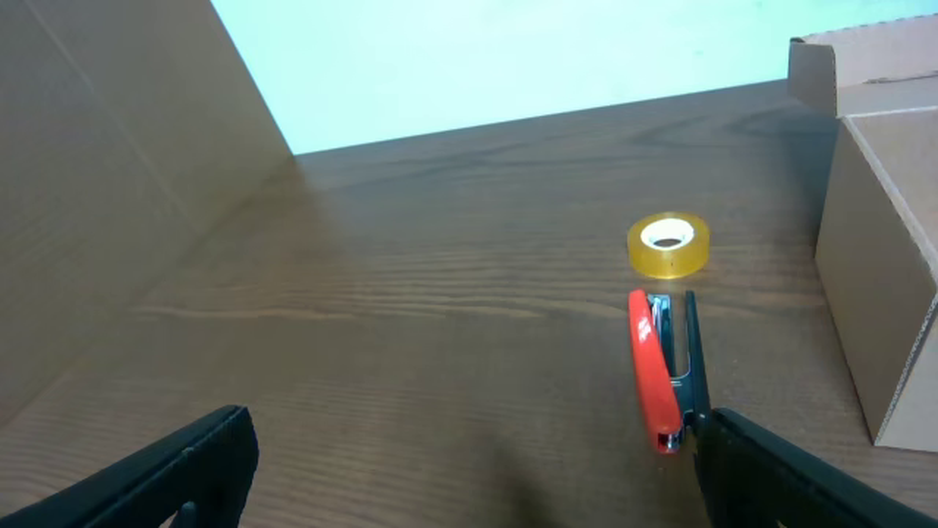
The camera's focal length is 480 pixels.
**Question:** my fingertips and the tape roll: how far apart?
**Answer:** 29.0 centimeters

